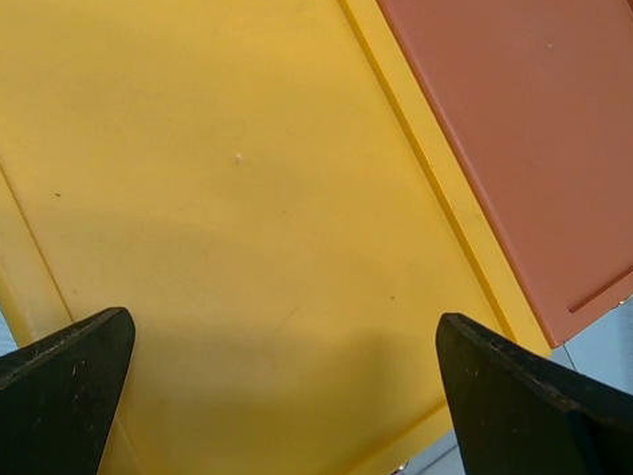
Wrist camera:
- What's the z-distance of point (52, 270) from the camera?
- 140 millimeters
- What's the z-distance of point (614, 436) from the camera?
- 67 millimeters
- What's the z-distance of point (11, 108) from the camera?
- 146 millimeters
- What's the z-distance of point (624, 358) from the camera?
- 521 millimeters
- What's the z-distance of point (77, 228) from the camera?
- 145 millimeters
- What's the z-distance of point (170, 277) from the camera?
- 152 millimeters
